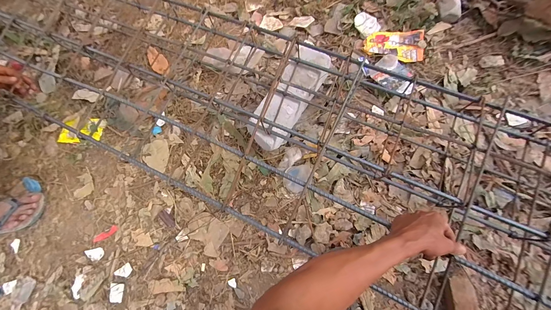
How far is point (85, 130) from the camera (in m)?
0.82
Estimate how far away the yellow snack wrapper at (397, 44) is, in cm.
79.3
